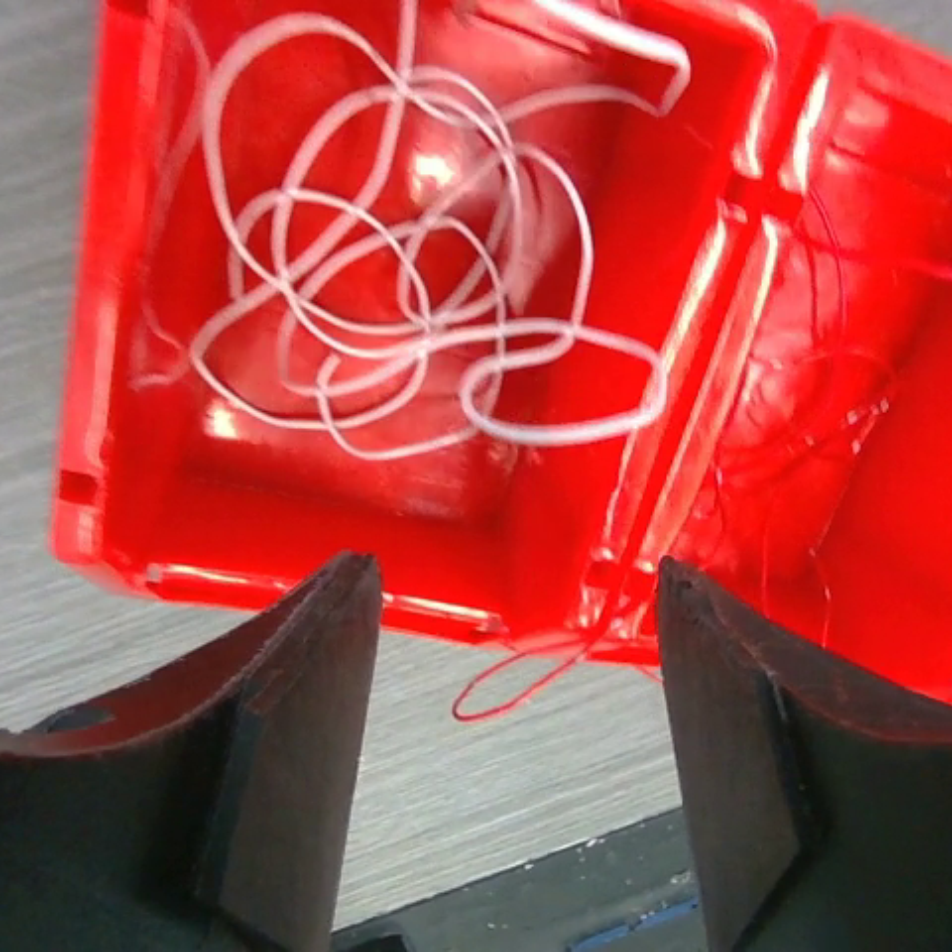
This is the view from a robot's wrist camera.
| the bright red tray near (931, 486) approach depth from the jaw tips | 7.1 cm |
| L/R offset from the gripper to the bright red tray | 12.9 cm to the right |
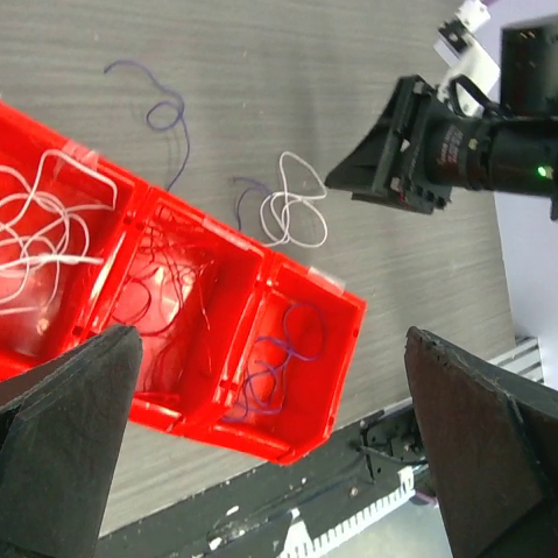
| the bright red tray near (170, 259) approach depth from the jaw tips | 21.4 cm |
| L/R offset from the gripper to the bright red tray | 10.0 cm to the left |
